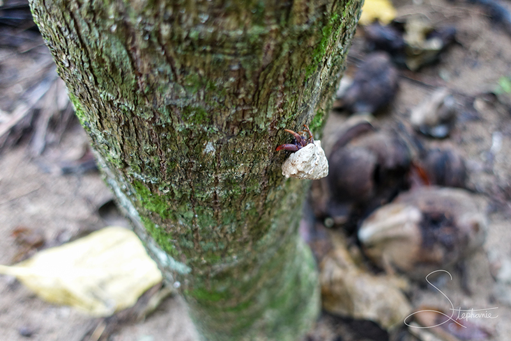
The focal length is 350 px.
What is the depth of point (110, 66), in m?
0.152
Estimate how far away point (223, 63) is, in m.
0.146
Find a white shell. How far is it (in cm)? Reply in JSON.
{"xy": [306, 163], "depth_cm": 17.5}
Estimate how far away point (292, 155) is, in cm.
17.9
